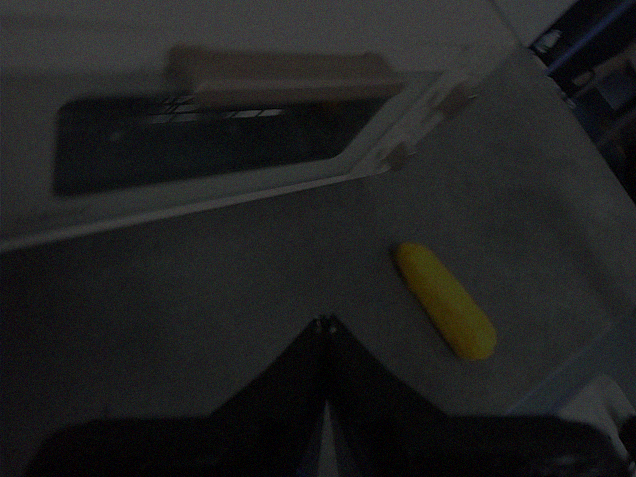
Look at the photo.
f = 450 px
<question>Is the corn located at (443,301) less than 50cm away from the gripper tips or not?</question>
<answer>Yes.</answer>
